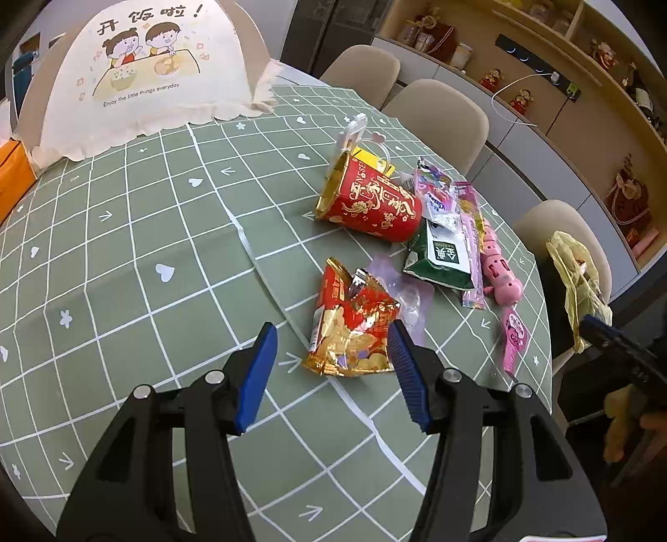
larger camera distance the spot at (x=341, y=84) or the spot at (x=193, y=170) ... The spot at (x=341, y=84).
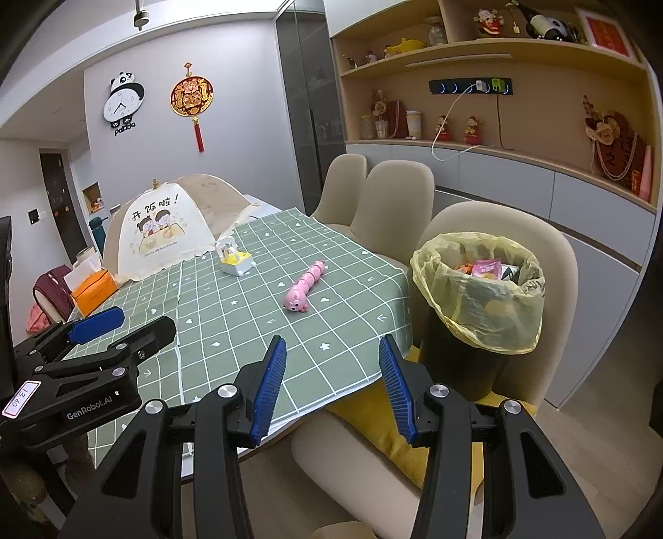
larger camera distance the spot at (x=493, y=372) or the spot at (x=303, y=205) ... The spot at (x=303, y=205).
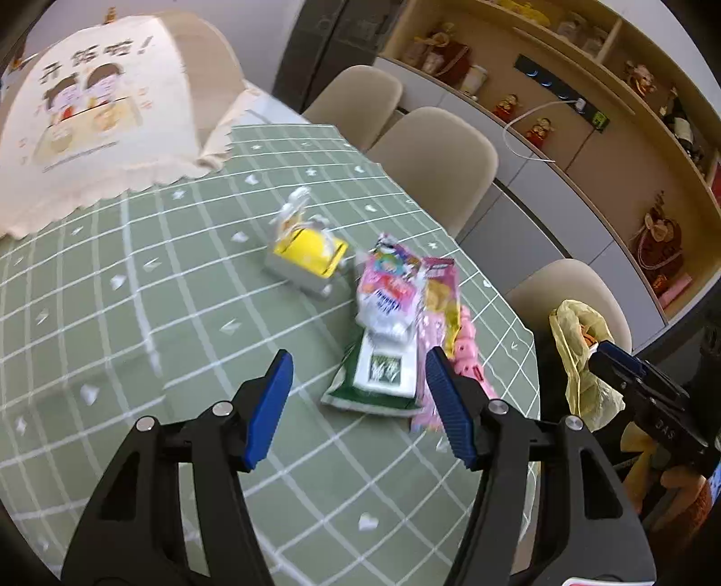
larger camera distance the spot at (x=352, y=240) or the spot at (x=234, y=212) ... The spot at (x=352, y=240).
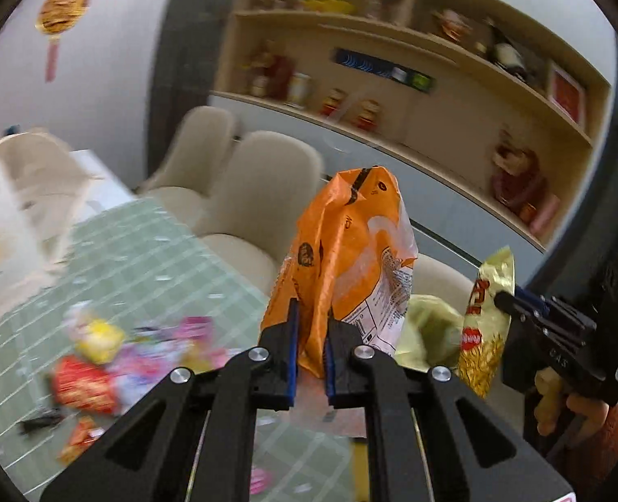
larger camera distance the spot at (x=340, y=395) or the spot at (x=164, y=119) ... The spot at (x=164, y=119).
